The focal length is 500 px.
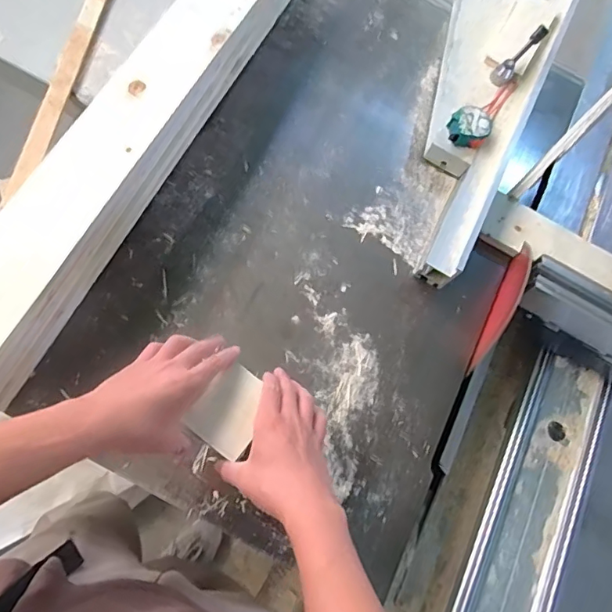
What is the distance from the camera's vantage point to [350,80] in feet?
2.75

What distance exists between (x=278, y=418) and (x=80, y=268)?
0.980 feet

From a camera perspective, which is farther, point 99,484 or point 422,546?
point 99,484

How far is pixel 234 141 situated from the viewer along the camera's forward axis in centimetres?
77.0

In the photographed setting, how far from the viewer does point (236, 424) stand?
55.2cm

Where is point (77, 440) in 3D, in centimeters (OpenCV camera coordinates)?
(-18.6, 11.0, 41.1)

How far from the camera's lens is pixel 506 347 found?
91.3 centimetres

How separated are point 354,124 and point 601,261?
459 millimetres

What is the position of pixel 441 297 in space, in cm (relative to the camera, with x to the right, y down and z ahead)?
(20.6, -1.3, 76.8)

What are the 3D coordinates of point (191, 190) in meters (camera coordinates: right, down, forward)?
(-0.165, -0.167, 0.727)

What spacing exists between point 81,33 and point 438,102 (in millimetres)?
560

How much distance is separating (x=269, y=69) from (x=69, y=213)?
43.4cm

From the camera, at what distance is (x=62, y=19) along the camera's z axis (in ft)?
2.45

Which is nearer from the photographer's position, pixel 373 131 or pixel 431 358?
pixel 431 358

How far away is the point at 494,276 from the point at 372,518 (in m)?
0.40

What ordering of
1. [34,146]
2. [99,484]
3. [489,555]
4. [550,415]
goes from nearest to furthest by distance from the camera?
[34,146] → [489,555] → [550,415] → [99,484]

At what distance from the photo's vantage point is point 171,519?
3.900 ft

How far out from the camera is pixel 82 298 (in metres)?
0.64

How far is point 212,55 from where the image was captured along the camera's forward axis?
0.65 meters

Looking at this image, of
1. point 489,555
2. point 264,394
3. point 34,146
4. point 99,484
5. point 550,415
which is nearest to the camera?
point 264,394

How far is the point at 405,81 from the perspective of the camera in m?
0.86

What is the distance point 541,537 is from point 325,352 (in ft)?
1.49

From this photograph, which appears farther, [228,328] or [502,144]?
[502,144]
